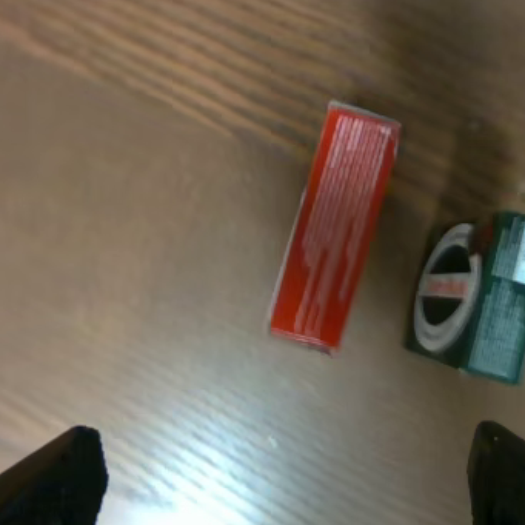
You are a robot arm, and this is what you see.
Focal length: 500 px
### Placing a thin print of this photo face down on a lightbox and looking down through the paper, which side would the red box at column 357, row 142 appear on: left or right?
left

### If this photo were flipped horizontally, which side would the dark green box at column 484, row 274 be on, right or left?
left

